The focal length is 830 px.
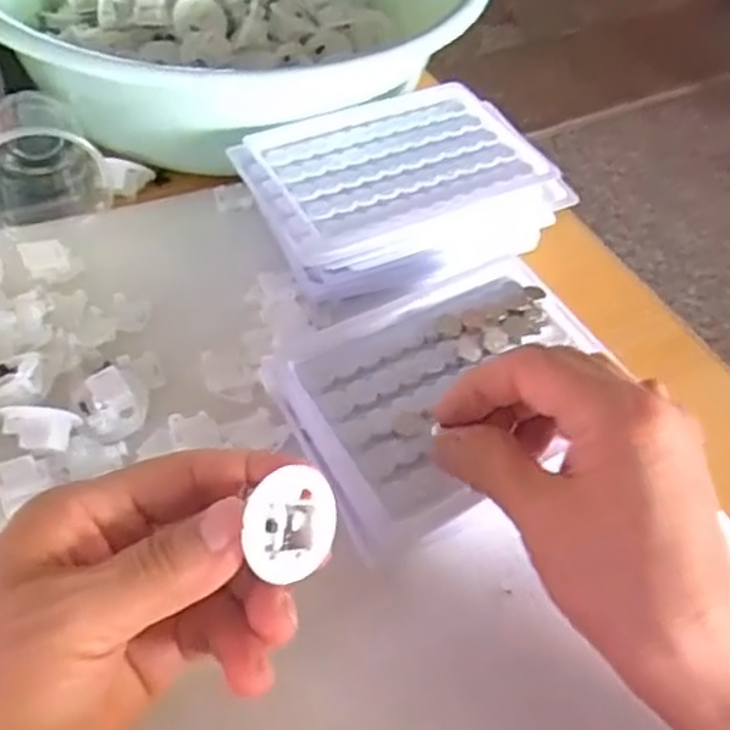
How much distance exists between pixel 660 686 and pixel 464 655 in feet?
0.301

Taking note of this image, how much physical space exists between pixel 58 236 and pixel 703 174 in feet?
4.524

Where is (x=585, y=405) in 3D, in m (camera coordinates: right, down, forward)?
(0.068, 0.012, 0.254)

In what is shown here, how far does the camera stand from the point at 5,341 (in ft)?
1.227

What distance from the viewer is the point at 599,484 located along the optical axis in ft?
0.803

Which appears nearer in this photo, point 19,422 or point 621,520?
point 621,520

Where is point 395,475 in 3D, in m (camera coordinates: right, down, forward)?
(0.012, 0.043, 0.322)

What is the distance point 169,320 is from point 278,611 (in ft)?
0.645

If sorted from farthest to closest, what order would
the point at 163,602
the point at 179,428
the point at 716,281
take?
the point at 716,281, the point at 179,428, the point at 163,602

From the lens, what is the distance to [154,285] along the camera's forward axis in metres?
0.410

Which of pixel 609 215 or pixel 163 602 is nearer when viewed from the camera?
pixel 163 602

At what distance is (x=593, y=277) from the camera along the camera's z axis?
466mm

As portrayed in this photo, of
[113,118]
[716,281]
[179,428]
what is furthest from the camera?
[716,281]

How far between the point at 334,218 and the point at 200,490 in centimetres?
16.8

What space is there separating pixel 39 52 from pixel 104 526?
273mm

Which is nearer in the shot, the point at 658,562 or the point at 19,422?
the point at 658,562

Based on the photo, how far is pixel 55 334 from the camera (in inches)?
14.69

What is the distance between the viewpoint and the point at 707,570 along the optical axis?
0.240m

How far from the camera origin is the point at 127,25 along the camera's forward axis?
51.8 cm

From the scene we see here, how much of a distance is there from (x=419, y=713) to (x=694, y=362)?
0.234m

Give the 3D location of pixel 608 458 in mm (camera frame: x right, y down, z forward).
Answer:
(72, 28, 246)

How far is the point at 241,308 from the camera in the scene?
40.1 cm

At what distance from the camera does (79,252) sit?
0.419 m
